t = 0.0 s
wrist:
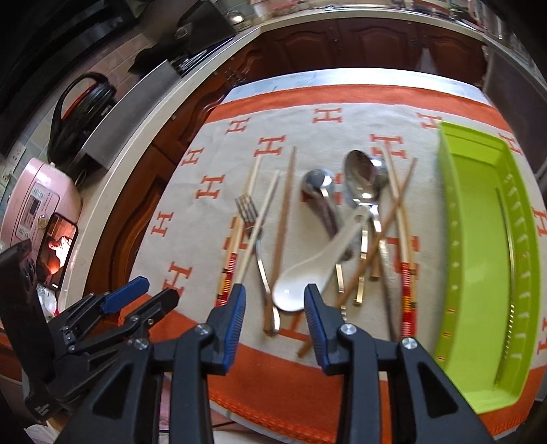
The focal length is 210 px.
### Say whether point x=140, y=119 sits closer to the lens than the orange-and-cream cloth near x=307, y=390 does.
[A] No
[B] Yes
[A] No

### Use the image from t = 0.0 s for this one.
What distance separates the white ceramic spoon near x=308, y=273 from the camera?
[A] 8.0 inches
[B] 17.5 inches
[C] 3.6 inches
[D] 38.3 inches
[A] 8.0 inches

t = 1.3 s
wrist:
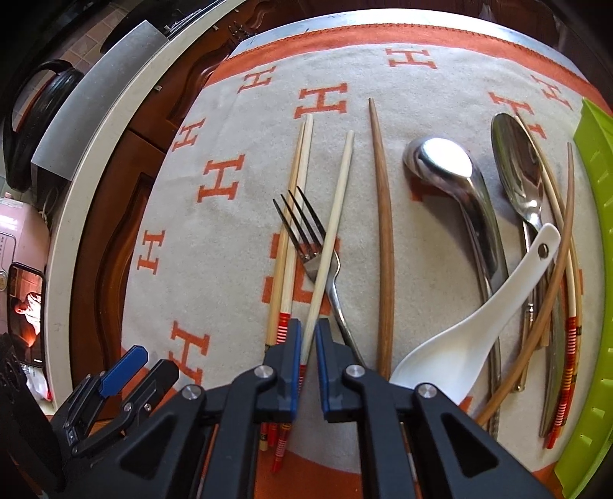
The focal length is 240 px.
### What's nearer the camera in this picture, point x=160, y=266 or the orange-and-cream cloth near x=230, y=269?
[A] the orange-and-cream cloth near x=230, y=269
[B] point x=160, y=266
[A] the orange-and-cream cloth near x=230, y=269

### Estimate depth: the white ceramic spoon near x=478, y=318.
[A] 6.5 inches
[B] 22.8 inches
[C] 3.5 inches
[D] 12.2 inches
[C] 3.5 inches

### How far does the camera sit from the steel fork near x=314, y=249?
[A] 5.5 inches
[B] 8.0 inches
[A] 5.5 inches

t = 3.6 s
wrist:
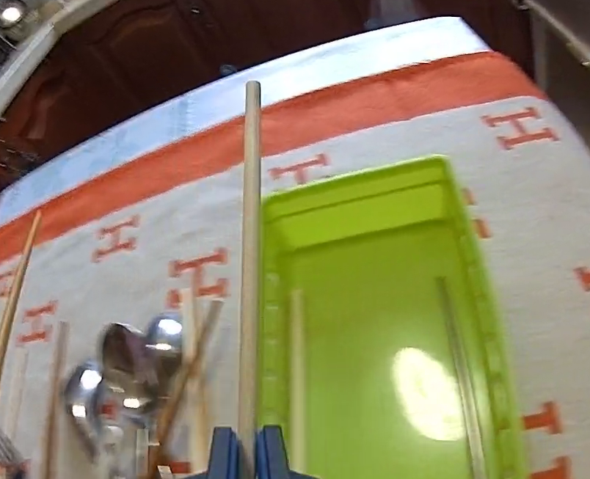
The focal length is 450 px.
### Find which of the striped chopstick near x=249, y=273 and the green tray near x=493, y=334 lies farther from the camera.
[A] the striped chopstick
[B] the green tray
[B] the green tray

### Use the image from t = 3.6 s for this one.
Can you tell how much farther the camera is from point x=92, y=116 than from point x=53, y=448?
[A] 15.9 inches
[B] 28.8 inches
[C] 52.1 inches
[B] 28.8 inches

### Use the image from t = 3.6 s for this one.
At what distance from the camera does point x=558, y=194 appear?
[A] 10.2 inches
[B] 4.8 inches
[A] 10.2 inches

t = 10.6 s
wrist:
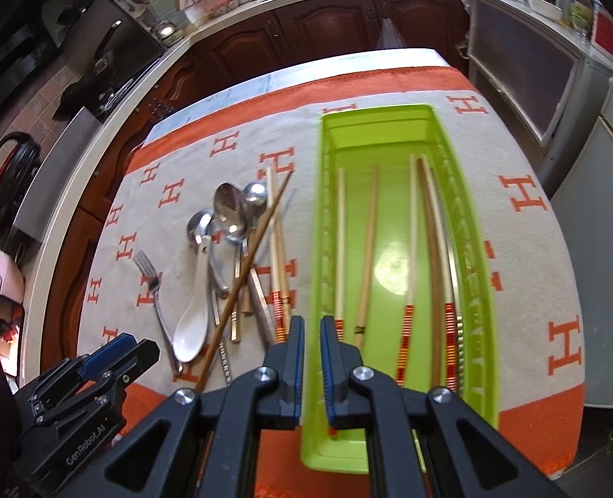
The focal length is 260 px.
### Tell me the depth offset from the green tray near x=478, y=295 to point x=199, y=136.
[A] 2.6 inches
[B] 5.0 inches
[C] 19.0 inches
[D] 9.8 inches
[D] 9.8 inches

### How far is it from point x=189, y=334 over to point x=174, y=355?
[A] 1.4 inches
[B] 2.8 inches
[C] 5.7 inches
[A] 1.4 inches

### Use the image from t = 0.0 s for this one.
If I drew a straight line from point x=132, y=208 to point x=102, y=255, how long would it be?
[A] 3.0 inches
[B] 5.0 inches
[B] 5.0 inches

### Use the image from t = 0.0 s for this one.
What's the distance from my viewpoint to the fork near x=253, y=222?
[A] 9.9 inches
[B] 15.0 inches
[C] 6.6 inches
[A] 9.9 inches

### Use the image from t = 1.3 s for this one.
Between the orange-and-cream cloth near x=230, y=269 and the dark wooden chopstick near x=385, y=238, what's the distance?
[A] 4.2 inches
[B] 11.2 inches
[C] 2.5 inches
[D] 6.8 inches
[A] 4.2 inches

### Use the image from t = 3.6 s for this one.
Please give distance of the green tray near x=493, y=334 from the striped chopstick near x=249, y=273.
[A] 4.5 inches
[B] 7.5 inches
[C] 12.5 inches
[A] 4.5 inches

